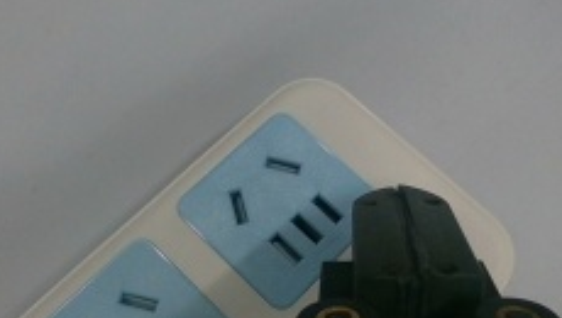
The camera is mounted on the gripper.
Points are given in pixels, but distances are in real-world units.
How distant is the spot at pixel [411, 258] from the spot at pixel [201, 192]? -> Around 56 millimetres.
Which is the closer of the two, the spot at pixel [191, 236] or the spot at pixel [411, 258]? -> The spot at pixel [411, 258].
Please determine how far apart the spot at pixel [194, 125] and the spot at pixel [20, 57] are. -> Around 58 millimetres.
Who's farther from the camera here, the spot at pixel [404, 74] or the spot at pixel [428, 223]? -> The spot at pixel [404, 74].
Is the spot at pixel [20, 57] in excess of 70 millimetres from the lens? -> Yes.
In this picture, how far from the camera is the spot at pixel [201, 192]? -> Around 120 millimetres.
